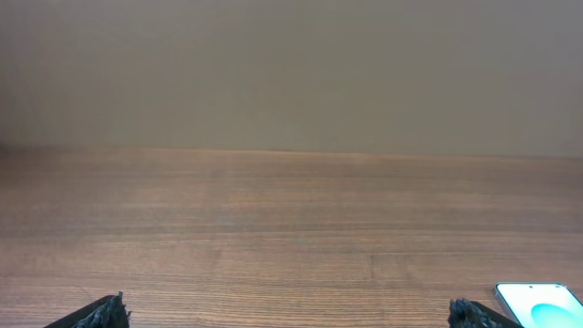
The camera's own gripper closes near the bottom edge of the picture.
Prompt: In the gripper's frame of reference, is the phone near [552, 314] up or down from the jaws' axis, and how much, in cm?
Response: 15.9 cm down.

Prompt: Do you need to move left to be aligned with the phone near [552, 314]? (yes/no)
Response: No.

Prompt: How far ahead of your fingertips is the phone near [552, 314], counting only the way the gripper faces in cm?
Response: About 15.6 cm.

